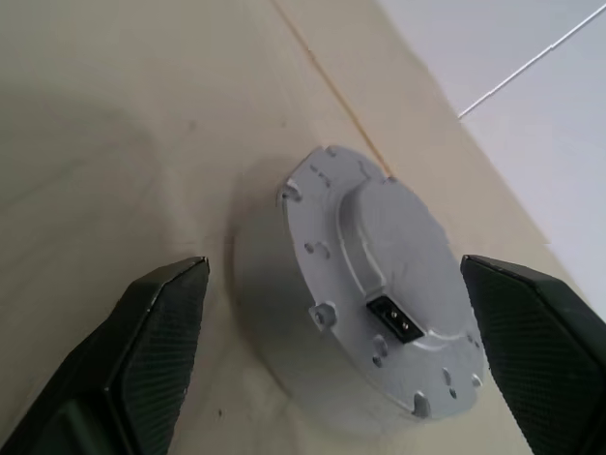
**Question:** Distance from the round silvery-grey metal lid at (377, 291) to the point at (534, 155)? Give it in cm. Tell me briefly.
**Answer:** Just about 52.5 cm.

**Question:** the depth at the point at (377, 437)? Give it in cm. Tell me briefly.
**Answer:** Somewhere near 12.4 cm.

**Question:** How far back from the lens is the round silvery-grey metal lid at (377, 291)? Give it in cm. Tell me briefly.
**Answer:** About 10.3 cm.

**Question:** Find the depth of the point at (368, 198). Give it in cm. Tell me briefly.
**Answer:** The camera is 12.3 cm from the point at (368, 198).

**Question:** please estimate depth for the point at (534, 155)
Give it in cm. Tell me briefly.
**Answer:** About 51.5 cm from the camera.

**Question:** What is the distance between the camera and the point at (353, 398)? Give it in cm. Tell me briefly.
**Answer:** That's 9.9 cm.

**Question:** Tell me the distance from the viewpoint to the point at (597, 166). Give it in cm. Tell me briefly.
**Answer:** Around 47.9 cm.

